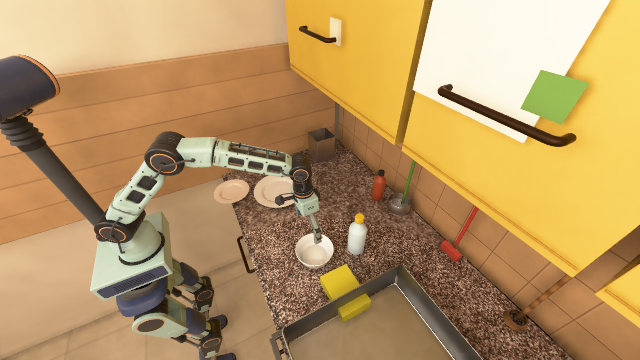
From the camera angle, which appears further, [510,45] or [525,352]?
[525,352]

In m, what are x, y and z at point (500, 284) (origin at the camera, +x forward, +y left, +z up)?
(0.933, -0.660, -0.382)

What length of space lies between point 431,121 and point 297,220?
76.9 cm

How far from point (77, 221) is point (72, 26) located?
0.854 m

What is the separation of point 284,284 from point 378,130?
64.6 cm

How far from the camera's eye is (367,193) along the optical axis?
1.308 m

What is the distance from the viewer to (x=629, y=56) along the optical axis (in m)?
0.295

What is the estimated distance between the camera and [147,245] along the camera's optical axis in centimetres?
87.7

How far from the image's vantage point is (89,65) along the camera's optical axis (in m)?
0.989

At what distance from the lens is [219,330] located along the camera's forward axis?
1.253 meters

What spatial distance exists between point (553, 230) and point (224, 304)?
193.3 centimetres

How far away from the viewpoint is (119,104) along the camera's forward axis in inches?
40.44

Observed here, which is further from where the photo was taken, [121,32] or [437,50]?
[121,32]

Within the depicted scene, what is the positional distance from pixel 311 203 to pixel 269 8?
3.103 feet

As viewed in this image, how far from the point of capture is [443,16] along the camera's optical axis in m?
0.473

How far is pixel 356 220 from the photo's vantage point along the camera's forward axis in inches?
36.66

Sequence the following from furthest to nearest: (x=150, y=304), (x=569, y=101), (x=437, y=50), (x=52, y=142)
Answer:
(x=52, y=142) > (x=150, y=304) > (x=437, y=50) > (x=569, y=101)

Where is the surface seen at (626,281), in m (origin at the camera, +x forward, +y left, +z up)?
(0.361, -0.434, -0.144)

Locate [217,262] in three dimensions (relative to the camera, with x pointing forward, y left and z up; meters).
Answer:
(1.990, 0.799, -0.643)

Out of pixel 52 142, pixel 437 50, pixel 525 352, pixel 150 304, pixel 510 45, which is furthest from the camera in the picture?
pixel 52 142

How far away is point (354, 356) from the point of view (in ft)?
2.533

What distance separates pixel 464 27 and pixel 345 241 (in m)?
0.846

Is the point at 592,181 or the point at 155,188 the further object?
the point at 155,188
